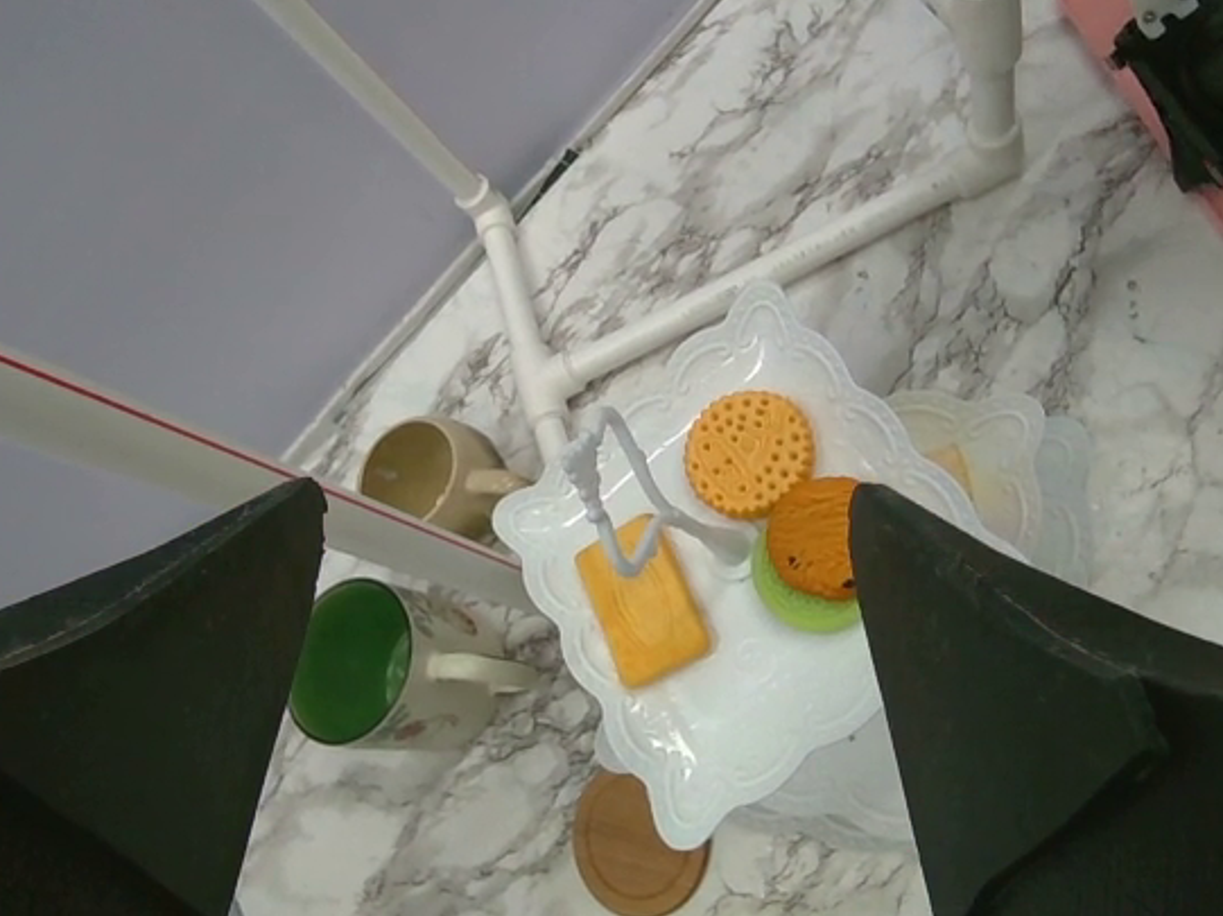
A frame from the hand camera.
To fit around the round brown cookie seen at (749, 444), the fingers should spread 0.05m.
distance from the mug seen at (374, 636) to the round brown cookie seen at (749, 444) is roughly 0.39m
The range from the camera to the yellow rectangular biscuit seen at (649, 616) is 0.32m.
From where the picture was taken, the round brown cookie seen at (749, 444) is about 0.32m away.
